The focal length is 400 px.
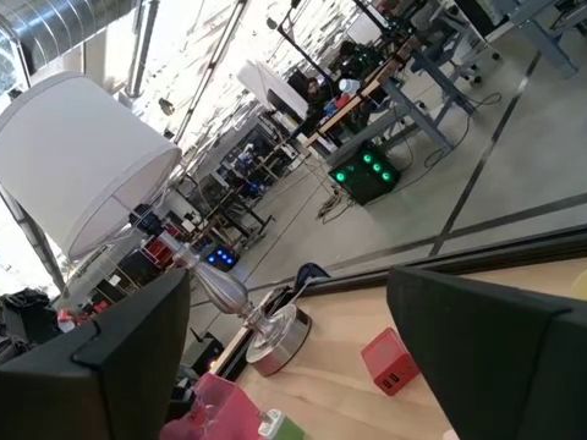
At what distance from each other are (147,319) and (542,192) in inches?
89.22

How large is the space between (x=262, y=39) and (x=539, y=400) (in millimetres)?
5033

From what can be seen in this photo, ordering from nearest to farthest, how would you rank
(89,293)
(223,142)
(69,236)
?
(69,236) → (89,293) → (223,142)

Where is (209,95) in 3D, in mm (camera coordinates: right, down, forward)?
(-1016, -1497, 4715)

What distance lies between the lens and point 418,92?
4277 mm

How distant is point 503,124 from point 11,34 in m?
3.131

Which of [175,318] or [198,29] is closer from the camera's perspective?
[175,318]

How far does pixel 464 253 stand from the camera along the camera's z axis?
1.511 ft

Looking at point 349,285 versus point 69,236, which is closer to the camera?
point 69,236

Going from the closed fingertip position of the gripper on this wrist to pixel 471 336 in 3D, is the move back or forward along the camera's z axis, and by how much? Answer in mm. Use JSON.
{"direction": "back", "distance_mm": 33}

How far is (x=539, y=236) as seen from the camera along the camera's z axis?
15.34 inches

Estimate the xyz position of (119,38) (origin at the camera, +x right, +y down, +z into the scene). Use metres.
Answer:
(-1.584, -1.652, 3.459)

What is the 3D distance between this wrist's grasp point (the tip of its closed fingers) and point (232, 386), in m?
0.493

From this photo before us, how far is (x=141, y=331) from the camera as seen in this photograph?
7.0 cm

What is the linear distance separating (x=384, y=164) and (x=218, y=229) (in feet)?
8.076

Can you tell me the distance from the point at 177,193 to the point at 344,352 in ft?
15.169

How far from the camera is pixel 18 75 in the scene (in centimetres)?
237.2

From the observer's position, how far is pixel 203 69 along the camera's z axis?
4593 mm

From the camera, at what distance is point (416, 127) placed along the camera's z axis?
405.3 centimetres

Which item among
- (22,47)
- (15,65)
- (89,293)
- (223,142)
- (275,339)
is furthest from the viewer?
(223,142)

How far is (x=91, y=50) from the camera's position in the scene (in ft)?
10.728

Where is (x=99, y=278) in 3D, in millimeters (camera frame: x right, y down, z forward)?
(-2242, 673, 4403)

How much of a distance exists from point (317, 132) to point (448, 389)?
3.246 meters

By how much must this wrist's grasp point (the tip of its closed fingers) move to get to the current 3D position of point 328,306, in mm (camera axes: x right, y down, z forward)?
(57, 127, 568)

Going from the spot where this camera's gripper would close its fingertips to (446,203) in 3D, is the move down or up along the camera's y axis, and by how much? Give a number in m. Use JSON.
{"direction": "up", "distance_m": 0.123}

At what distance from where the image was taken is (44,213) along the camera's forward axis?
1.780 feet

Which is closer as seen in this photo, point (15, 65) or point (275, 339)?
point (275, 339)
